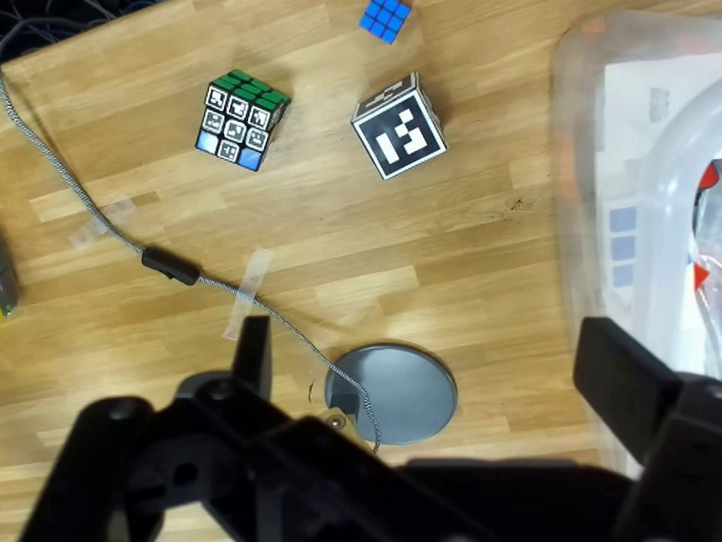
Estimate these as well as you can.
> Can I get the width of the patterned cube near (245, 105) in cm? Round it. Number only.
6
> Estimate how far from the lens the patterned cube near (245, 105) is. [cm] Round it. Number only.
43
